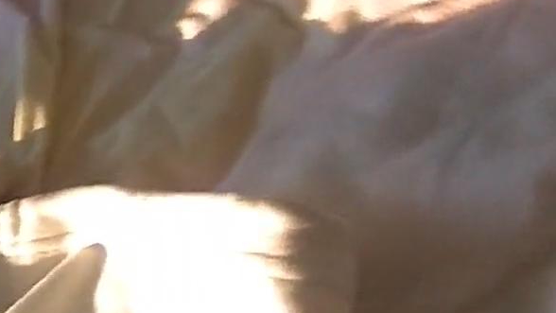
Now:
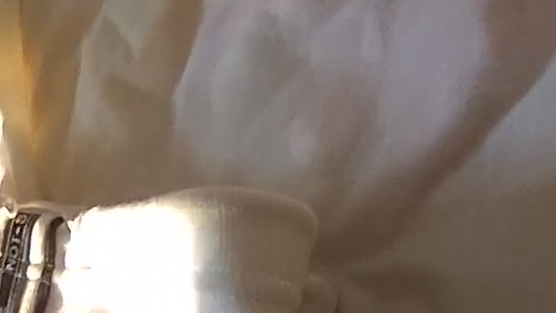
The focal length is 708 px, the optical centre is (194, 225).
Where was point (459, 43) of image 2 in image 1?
[505, 207]
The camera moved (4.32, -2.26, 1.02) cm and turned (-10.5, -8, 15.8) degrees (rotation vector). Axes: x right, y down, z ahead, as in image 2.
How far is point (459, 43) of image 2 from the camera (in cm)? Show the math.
Same point in image 1: (505, 207)
Lens distortion: too large to triangulate
Depth by eye ≈ 17.1 cm
